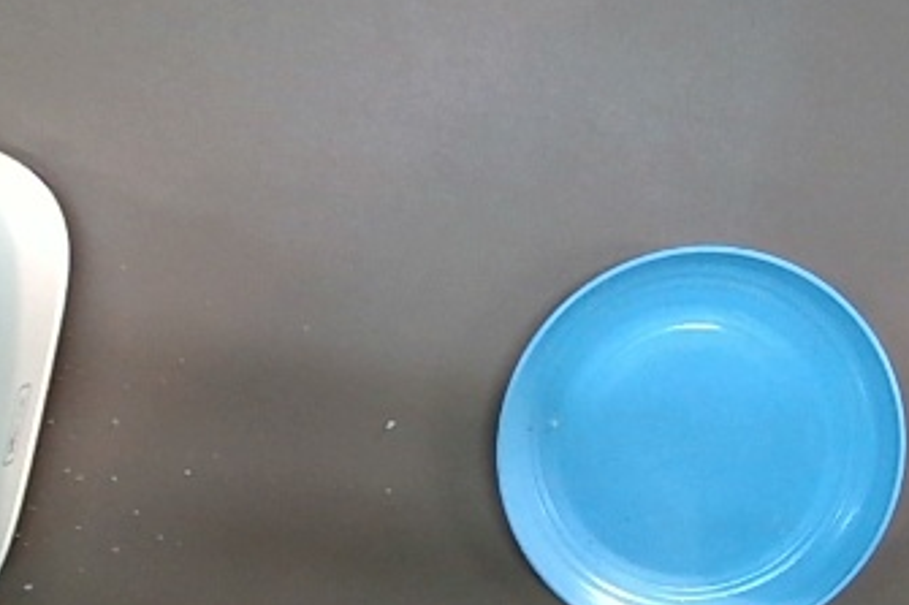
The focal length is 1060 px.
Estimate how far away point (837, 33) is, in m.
0.51
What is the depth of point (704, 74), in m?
0.51
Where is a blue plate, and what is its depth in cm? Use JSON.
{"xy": [701, 440], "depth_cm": 52.9}
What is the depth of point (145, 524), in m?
0.53
